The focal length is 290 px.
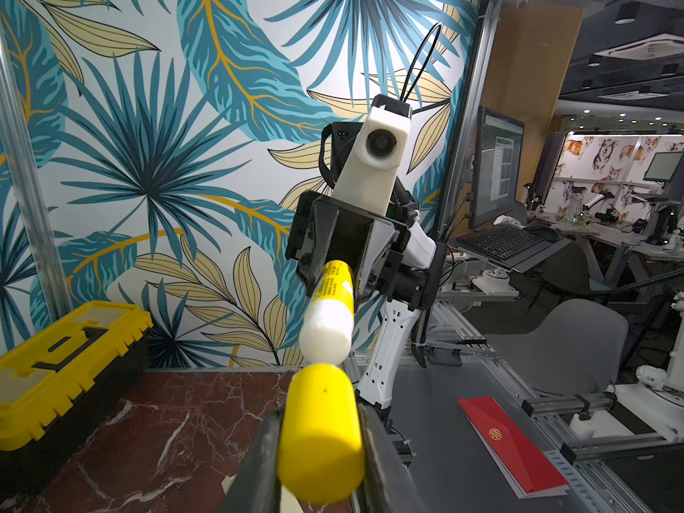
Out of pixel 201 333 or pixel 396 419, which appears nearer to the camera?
pixel 396 419

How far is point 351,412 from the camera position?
8.7 centimetres

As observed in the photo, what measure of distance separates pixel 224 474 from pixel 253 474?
2.126ft

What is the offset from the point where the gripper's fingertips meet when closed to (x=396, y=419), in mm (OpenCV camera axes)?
(139, 330, 638)

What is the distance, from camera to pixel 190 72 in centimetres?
59.9

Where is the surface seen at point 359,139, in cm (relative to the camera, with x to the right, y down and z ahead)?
(1.1, -7.7, 20.4)

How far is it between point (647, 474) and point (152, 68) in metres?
1.370

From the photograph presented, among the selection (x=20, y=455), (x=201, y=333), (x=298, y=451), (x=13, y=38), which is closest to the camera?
(x=298, y=451)

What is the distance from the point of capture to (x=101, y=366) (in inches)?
22.52

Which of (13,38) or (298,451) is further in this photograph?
(13,38)

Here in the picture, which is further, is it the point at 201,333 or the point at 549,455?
the point at 201,333

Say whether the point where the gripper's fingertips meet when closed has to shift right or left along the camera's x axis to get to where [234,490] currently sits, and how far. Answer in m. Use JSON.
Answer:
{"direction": "left", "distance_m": 0.016}

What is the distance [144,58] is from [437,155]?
2.335ft

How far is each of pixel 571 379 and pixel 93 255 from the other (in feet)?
5.073

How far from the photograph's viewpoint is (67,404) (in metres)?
0.488

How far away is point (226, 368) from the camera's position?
80.9 centimetres

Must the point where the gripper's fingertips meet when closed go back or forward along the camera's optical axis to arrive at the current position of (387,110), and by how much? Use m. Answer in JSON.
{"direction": "forward", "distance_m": 0.104}

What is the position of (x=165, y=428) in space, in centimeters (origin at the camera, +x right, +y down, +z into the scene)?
(-40.1, 36.6, 62.1)

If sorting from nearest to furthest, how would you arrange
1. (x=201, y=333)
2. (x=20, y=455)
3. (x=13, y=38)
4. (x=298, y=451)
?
(x=298, y=451) → (x=20, y=455) → (x=13, y=38) → (x=201, y=333)

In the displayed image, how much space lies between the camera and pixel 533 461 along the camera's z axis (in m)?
0.672

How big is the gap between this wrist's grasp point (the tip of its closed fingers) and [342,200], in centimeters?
17.4

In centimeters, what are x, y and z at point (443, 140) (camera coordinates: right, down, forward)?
(25.9, -28.1, 76.4)

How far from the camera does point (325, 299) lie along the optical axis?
15.0cm

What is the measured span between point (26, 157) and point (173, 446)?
0.682 m

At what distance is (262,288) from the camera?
31.96 inches

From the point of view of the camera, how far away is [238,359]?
34.56 inches

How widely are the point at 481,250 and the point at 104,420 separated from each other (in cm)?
98.3
